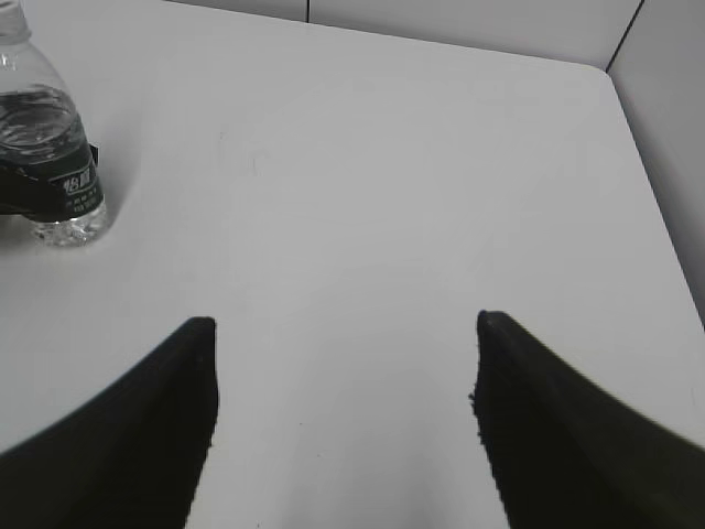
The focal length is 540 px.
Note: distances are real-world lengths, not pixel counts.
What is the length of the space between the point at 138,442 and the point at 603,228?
1.670 ft

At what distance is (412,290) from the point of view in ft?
1.453

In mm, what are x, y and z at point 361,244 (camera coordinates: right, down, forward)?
(6, 0, 469)

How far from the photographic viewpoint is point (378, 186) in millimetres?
517

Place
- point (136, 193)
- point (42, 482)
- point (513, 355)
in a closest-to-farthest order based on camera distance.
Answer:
1. point (42, 482)
2. point (513, 355)
3. point (136, 193)

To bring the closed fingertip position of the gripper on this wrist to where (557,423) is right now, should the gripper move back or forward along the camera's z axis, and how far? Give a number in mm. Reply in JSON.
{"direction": "back", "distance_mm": 42}

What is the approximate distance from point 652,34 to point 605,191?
0.725ft

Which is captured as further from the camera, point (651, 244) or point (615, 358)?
point (651, 244)

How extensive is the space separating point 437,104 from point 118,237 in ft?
1.196

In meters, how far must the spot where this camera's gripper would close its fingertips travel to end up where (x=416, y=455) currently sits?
0.265

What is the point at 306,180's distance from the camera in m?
0.512

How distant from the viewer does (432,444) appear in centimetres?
36.3

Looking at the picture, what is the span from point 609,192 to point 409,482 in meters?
0.360

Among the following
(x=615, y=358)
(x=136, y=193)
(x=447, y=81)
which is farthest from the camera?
(x=447, y=81)

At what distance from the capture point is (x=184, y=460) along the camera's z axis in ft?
0.322

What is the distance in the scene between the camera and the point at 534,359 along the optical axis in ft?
0.312

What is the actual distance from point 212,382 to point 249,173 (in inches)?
16.29

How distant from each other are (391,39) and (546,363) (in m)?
0.656

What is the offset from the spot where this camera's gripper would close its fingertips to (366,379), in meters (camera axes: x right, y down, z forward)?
(0.009, 0.072, 0.266)

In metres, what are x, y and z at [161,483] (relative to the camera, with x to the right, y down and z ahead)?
(-0.031, 0.038, 0.087)

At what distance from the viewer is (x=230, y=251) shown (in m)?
0.449

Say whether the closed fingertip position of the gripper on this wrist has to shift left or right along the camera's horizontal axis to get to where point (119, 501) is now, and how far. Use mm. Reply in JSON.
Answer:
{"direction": "left", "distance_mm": 30}

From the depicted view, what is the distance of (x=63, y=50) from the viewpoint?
23.49 inches

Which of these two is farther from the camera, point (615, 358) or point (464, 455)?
point (615, 358)

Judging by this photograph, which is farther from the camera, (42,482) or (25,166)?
(25,166)

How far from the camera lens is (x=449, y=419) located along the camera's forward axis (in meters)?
0.375

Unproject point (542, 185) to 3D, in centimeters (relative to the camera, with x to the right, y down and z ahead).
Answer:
(18.7, -5.8, 54.1)
